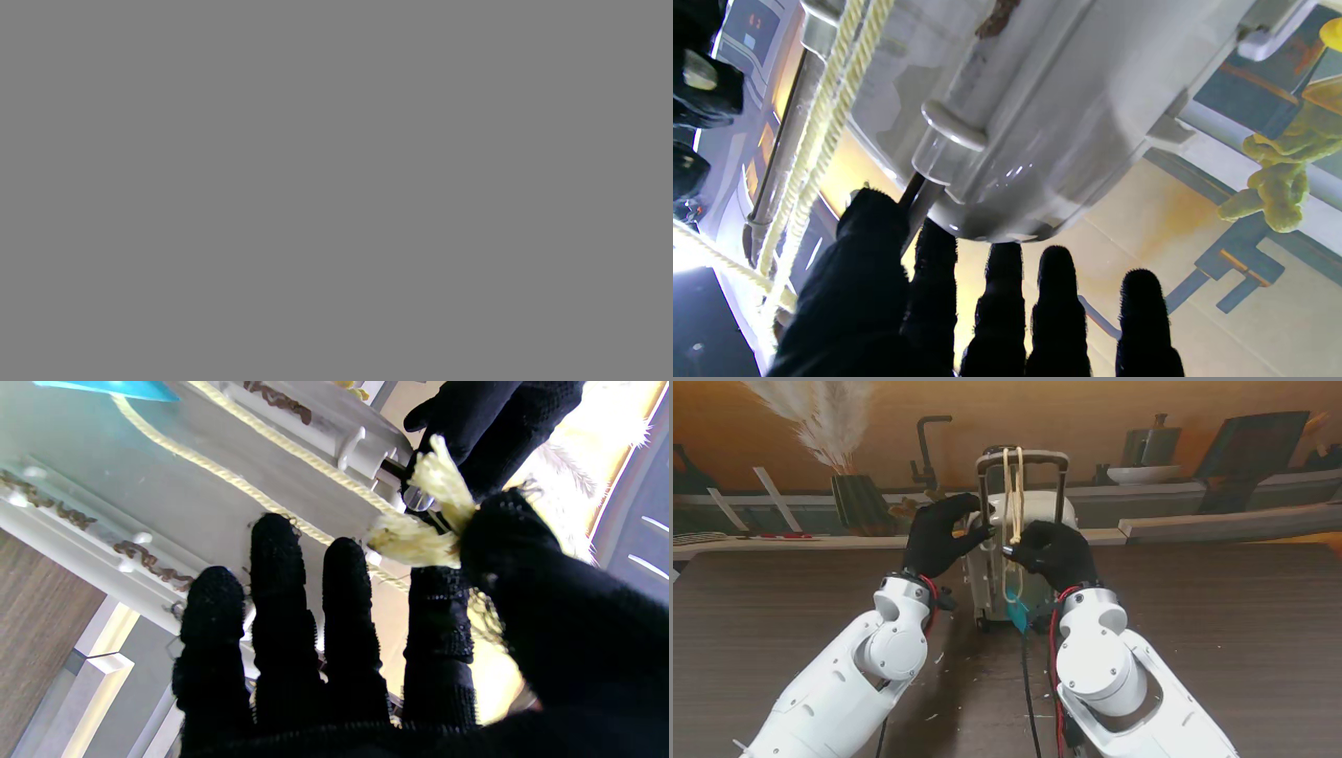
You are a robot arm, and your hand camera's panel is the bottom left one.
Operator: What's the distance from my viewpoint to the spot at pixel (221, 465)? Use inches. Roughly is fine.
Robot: Approximately 6 in.
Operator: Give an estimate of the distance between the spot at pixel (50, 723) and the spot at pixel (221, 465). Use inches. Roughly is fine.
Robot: Approximately 20 in.
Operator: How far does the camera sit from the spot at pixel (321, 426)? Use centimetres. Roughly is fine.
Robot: Approximately 15 cm.
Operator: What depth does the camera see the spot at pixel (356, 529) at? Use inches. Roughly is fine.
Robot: Approximately 6 in.
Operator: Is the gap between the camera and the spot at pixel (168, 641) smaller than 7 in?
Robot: No.
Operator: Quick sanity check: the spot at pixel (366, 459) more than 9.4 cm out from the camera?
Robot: Yes.
